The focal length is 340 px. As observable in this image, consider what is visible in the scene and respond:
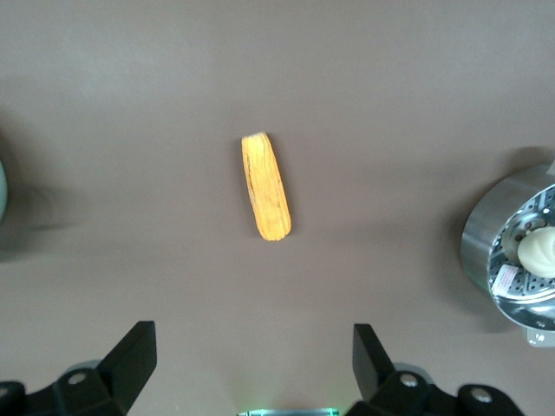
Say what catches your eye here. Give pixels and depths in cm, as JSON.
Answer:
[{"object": "corn", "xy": [266, 186], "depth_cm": 46.1}]

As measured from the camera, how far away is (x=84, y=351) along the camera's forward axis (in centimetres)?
60.2

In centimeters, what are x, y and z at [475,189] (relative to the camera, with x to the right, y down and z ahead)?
(29.6, -3.0, 50.3)

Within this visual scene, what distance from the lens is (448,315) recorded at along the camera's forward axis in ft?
1.871

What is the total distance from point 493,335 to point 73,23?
81.3 cm

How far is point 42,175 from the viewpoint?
19.86 inches

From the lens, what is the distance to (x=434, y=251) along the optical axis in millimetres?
535

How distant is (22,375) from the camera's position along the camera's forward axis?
620mm

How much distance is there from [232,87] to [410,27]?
249 millimetres

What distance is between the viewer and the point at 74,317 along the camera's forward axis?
0.581m

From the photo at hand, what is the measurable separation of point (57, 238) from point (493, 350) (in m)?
0.769

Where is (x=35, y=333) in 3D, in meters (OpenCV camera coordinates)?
(-0.434, 0.221, 0.591)

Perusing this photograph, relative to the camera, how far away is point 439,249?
533mm

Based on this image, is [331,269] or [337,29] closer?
[337,29]

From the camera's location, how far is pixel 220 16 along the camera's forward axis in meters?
0.438

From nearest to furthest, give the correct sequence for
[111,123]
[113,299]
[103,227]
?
[111,123] < [103,227] < [113,299]

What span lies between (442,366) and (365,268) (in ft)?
0.829

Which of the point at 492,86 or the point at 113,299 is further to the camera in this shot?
the point at 113,299
